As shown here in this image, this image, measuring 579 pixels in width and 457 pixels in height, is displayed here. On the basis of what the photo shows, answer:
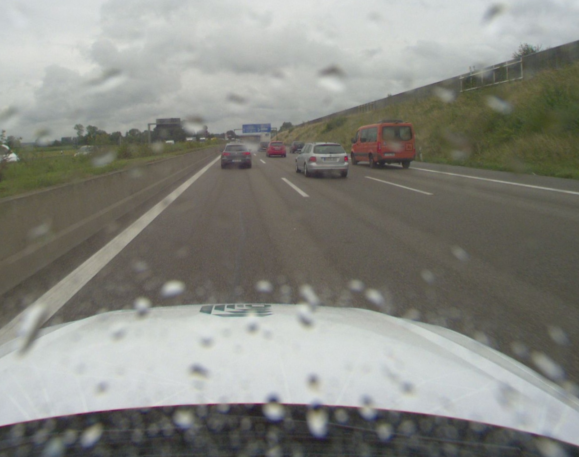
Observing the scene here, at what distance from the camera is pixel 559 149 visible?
2350 centimetres

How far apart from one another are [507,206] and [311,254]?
20.5ft

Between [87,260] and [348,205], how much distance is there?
639cm

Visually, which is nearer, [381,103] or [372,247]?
[372,247]

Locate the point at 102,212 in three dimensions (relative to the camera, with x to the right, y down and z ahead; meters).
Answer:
(-3.38, -0.26, 7.55)

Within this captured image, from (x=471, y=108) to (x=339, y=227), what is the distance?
1474 inches

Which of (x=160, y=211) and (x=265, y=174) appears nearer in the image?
(x=160, y=211)

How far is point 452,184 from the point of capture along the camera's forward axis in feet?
50.4

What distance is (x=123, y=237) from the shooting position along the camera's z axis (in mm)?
6780

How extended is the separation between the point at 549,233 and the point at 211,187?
9575 millimetres

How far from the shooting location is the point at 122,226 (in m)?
7.60

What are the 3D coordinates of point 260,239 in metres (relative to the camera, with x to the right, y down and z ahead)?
(-0.49, 0.14, 6.96)

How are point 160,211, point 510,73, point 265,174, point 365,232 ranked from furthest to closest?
point 510,73
point 265,174
point 160,211
point 365,232

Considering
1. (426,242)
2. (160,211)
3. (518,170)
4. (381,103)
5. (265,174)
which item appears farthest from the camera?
(381,103)

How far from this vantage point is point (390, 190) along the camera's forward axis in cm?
1361

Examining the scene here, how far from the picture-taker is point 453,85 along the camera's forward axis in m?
51.7

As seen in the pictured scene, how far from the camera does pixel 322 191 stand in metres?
13.3

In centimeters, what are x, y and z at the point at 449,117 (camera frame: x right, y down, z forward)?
(1493, -1060, 4275)

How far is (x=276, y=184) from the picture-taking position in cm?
1500

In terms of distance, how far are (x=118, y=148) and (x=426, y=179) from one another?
12.3 metres

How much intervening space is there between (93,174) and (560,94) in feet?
96.7

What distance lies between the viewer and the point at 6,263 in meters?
4.34

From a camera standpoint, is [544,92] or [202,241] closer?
[202,241]
